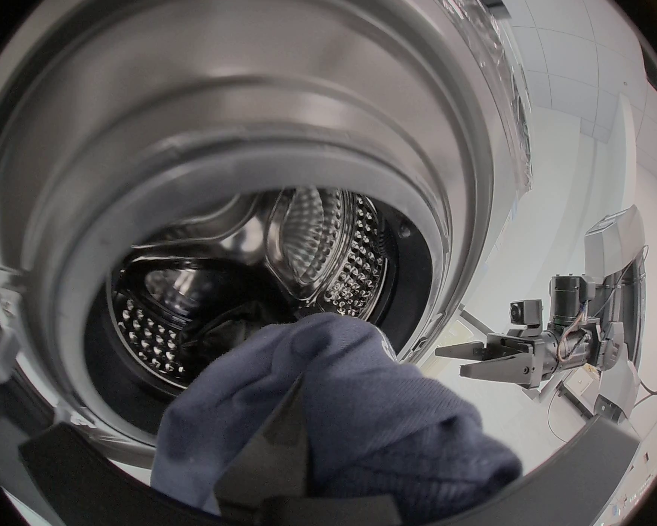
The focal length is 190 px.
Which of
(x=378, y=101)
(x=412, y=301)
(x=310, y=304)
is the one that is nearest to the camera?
(x=378, y=101)

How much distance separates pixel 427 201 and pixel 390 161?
46 mm

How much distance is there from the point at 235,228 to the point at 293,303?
0.22 m

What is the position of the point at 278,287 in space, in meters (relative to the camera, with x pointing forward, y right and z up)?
(0.420, -0.109, -0.053)

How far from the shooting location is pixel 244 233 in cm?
33.2

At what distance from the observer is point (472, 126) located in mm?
99

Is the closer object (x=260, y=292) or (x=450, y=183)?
(x=450, y=183)

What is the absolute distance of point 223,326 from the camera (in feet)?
0.91

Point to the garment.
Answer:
[372, 411]

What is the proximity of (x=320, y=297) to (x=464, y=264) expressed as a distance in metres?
0.34

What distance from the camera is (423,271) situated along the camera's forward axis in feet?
0.55

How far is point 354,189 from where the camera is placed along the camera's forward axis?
8.3 centimetres

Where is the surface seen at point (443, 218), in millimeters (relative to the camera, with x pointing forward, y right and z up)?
(141, 92, 36)

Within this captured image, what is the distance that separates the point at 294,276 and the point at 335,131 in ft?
1.33

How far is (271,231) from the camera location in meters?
0.37

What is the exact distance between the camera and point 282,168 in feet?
0.21

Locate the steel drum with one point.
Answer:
(318, 237)

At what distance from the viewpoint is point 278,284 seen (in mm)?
418

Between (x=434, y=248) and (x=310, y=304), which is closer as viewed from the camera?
(x=434, y=248)
